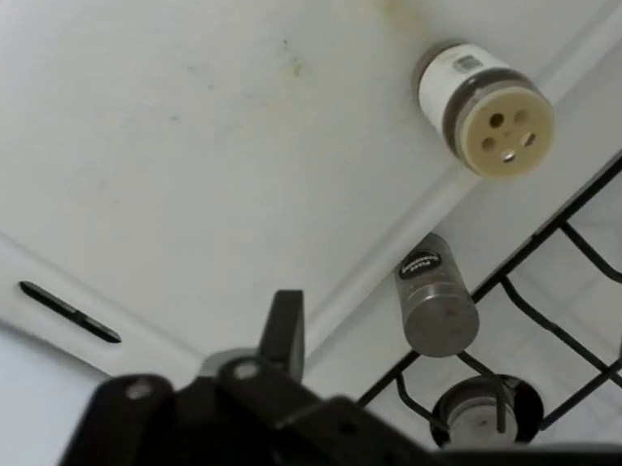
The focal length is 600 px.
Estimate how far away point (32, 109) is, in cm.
33.5
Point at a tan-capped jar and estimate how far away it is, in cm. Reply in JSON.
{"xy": [488, 110], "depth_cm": 23.8}
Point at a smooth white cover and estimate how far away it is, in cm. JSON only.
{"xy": [148, 183], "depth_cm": 35.7}
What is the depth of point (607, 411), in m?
0.507
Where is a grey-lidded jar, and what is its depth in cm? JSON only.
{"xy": [434, 289], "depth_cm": 35.2}
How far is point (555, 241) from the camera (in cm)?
43.7
